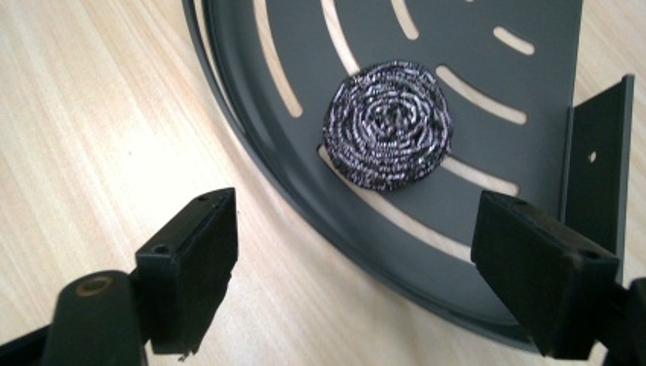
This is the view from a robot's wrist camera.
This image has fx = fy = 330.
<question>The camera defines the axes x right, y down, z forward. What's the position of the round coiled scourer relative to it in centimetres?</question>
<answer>(2.8, -2.5, 14.4)</answer>
